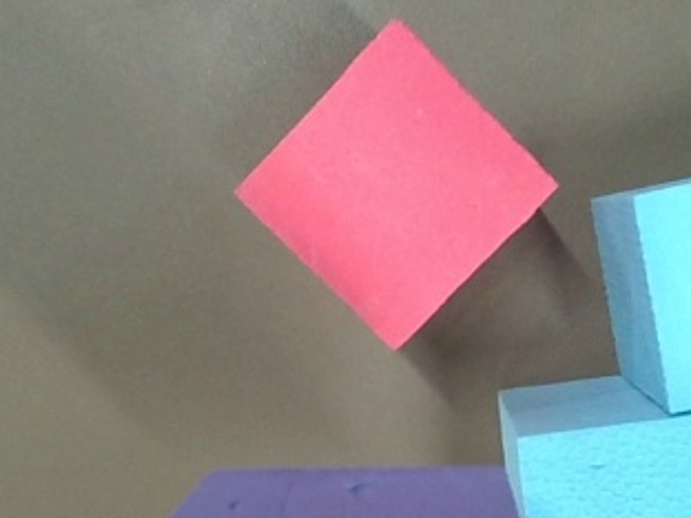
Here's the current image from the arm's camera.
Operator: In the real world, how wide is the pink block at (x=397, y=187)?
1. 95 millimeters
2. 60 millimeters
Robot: 2
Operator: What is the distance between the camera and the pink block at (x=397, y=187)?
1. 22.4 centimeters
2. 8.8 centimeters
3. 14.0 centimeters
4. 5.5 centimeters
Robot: 1
